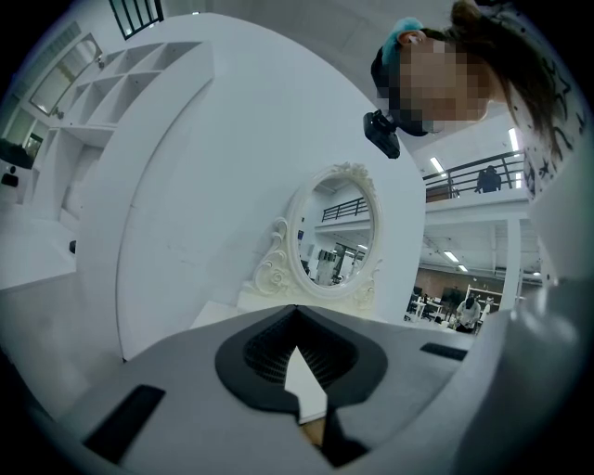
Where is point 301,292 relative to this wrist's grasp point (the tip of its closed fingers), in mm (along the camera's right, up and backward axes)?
(15, -188, -481)

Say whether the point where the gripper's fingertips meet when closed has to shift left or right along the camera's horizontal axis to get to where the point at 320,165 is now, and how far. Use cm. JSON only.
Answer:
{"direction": "right", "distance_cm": 11.7}

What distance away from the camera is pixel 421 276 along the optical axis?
502.7cm

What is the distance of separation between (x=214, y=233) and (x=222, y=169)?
27.7cm

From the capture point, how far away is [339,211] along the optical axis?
2.251 ft

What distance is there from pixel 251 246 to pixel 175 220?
0.342 meters

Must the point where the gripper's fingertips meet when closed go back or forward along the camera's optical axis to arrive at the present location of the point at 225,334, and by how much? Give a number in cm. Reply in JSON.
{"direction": "back", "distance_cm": 4.5}

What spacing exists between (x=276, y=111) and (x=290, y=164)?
33.1 cm

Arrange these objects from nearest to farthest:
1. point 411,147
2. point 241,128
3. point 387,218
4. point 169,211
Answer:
point 169,211 < point 241,128 < point 387,218 < point 411,147

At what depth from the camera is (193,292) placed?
0.495 meters

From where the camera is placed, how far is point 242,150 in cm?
54.9

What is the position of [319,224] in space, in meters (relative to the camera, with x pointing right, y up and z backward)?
(0.111, 0.060, -0.647)

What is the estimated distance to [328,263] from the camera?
26.01 inches

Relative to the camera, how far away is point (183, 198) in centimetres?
48.3

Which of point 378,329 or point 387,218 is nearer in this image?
point 378,329

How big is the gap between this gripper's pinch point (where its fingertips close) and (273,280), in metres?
0.455

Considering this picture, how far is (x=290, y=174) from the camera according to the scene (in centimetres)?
61.2

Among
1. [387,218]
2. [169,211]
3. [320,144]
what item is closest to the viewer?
[169,211]

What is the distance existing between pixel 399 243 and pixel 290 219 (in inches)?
31.07

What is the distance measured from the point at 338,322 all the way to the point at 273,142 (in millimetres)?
731

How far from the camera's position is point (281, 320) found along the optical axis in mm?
88

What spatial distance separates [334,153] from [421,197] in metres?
0.947

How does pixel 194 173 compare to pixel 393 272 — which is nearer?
pixel 194 173

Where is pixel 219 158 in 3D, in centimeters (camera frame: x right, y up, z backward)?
(-33.4, 35.0, -52.2)

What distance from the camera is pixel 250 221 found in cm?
56.6

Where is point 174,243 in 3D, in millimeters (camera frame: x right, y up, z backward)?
(-500, -23, -475)
